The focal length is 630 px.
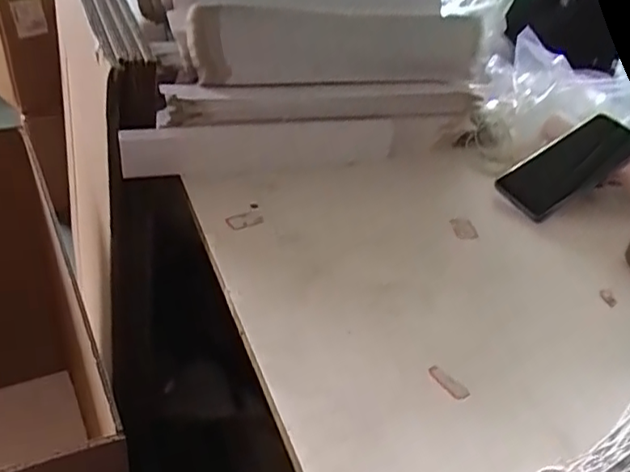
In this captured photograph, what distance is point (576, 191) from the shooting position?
67.1cm

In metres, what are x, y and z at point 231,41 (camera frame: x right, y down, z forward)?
(-0.090, -0.211, 0.691)

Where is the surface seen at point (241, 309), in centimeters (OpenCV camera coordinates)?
(-6.1, 6.1, 52.5)

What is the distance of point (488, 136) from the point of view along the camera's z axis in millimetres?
780

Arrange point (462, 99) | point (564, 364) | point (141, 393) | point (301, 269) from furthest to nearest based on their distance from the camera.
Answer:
1. point (141, 393)
2. point (462, 99)
3. point (301, 269)
4. point (564, 364)

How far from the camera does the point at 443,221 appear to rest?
0.652 m

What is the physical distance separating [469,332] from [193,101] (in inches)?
15.11

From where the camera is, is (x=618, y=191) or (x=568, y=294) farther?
(x=618, y=191)

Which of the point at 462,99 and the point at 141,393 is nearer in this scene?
the point at 462,99

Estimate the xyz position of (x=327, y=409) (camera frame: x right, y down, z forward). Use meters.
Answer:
(0.010, 0.130, 0.474)

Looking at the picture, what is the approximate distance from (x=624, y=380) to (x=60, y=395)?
0.985 metres

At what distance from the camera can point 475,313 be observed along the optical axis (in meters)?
0.559

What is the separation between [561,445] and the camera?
1.494 feet

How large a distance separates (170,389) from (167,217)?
0.398m

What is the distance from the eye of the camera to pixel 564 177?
26.83 inches

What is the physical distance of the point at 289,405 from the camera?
1.529 ft

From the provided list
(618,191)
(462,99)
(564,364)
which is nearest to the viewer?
(564,364)

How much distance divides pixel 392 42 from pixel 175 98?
0.355 metres

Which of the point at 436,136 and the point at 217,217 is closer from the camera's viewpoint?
the point at 217,217

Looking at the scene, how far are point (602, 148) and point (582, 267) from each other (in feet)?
0.511

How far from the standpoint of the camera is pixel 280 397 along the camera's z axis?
46.7 centimetres

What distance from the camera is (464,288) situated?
0.576 meters

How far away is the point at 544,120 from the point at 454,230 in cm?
23.5
